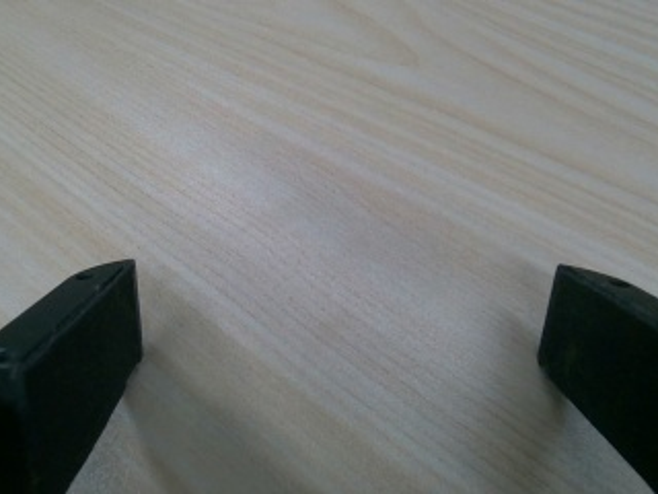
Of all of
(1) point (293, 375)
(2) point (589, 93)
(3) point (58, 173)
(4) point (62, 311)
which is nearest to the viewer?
(4) point (62, 311)

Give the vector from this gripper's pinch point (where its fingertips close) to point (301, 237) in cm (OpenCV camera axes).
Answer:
(-0.7, -0.9, 0.1)

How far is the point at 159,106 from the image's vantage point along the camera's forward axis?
13.2cm

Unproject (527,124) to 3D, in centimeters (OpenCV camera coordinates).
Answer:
(5.9, -3.6, 13.7)

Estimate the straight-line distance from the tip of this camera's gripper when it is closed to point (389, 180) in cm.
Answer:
3.2

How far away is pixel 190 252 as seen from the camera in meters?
0.110

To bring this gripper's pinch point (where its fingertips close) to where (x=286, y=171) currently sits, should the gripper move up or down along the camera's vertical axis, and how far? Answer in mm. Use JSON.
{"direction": "up", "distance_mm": 27}

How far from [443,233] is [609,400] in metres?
0.055

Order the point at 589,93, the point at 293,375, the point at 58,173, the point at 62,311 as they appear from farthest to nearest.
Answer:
1. the point at 589,93
2. the point at 58,173
3. the point at 293,375
4. the point at 62,311

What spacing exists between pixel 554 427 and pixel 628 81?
0.373ft

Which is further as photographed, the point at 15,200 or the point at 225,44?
the point at 225,44

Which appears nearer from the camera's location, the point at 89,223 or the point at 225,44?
the point at 89,223

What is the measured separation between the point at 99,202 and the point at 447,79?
110mm

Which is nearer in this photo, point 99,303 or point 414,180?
point 99,303

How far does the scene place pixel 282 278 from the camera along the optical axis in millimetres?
108

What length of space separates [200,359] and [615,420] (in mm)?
77

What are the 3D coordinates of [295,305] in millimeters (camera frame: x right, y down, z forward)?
(-8, 14, 106)

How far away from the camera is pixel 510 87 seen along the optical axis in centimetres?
14.4

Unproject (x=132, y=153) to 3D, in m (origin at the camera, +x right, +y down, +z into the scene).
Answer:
(-0.056, -0.027, 0.123)

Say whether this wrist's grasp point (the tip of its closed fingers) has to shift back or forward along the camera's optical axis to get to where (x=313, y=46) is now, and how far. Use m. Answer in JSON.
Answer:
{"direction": "forward", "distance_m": 0.035}

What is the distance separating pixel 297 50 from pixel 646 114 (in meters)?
0.109

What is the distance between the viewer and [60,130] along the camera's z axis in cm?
12.5

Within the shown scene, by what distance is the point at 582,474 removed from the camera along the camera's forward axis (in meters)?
0.094

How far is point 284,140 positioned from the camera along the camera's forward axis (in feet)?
0.420

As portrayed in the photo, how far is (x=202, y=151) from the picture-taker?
125mm

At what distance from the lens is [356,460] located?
0.091 m

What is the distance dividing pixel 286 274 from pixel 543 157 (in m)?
0.081
